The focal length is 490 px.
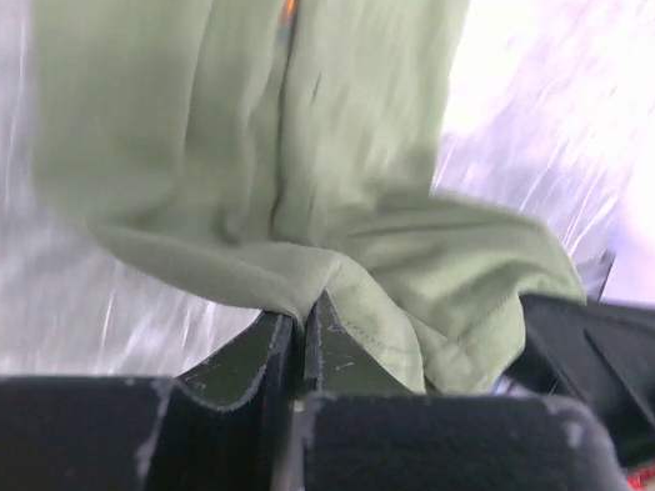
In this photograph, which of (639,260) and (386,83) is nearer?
(386,83)

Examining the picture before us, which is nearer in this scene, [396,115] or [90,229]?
[90,229]

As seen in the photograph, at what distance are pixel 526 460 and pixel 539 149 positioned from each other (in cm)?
44.7

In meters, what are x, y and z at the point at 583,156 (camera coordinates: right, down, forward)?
(0.260, -0.090, 0.493)

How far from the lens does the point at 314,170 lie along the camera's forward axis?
0.254 metres

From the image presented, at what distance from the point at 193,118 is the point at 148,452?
0.202 metres

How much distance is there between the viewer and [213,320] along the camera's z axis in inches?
10.50

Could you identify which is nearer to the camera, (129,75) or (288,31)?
(129,75)

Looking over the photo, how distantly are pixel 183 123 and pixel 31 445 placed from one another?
195 mm

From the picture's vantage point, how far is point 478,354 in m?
0.215

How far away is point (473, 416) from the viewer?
32mm

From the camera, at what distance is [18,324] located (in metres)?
0.201

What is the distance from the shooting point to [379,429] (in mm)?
32

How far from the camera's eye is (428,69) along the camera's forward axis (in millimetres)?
291

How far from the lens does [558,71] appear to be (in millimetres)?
402

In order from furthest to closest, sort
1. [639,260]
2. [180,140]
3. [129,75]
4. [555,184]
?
[639,260], [555,184], [180,140], [129,75]

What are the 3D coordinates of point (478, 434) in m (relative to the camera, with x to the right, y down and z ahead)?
(0.010, 0.012, 0.032)

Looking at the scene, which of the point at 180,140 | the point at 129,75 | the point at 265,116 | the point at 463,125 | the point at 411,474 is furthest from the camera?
the point at 463,125

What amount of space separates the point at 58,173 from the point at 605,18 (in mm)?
452

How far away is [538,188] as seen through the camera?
1.495ft

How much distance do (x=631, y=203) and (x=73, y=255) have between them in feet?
2.243

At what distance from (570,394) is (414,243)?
0.101 metres

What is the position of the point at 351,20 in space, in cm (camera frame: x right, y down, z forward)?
(1.2, -11.4, 24.6)
